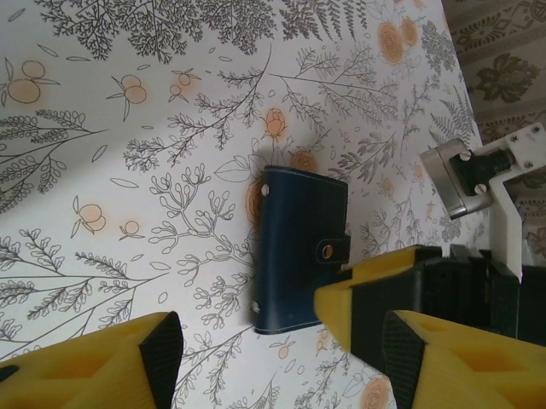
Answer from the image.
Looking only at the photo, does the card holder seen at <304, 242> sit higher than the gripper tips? yes
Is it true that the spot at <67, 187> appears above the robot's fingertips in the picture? yes
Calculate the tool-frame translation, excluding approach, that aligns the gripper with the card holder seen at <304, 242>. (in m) right by 0.016 m / down by 0.047 m
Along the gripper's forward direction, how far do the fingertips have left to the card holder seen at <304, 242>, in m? about 0.119 m
